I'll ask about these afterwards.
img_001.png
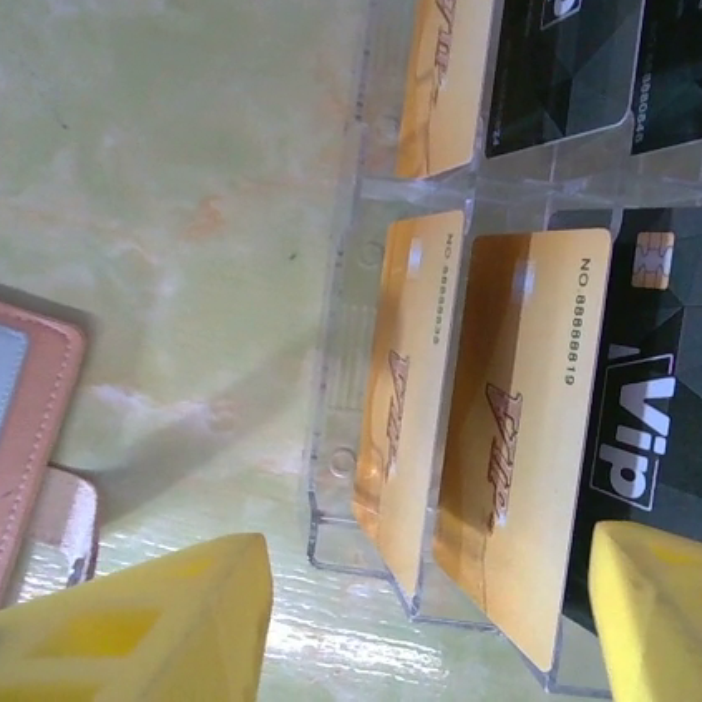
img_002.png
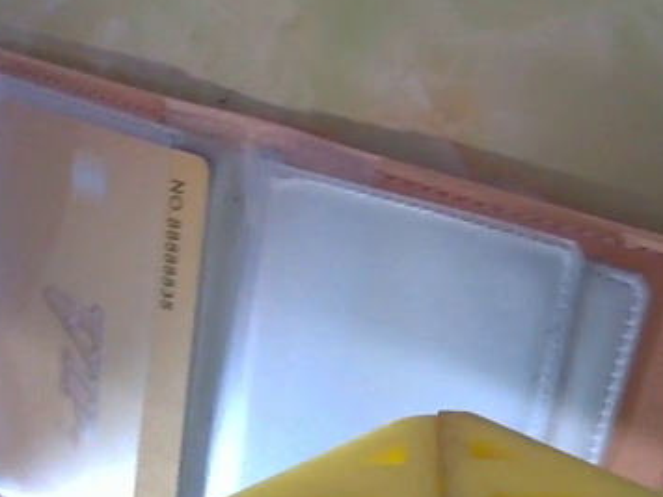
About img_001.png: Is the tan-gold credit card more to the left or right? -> right
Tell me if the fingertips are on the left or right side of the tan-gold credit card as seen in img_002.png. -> right
